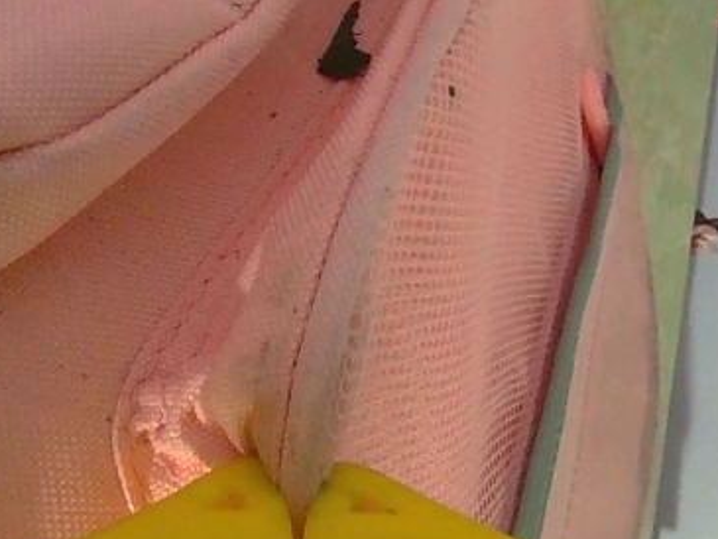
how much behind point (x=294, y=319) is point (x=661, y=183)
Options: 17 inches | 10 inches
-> 17 inches
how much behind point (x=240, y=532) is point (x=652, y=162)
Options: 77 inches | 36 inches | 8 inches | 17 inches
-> 17 inches
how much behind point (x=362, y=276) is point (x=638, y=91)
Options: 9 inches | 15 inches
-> 15 inches
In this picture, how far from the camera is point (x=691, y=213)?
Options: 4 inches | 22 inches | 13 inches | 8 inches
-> 22 inches
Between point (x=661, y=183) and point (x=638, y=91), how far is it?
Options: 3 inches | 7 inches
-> 3 inches
